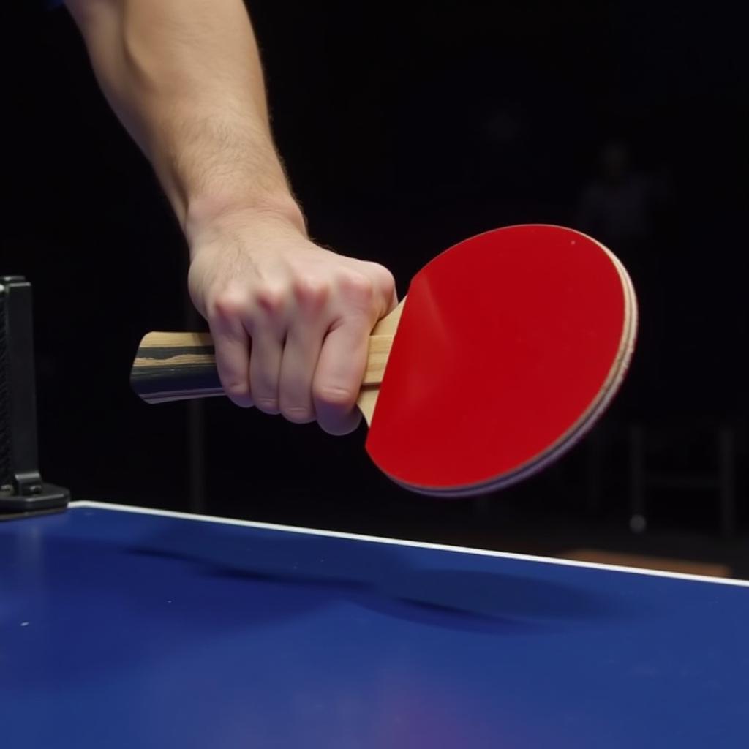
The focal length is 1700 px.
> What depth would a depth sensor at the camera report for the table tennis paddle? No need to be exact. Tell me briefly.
Maybe 85 cm.
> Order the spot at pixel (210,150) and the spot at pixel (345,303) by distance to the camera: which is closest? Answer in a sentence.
The nearer one is the spot at pixel (345,303).
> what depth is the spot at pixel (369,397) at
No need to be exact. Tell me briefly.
Estimated at 89 cm.
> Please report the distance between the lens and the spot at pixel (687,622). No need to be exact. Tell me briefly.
Maybe 85 cm.
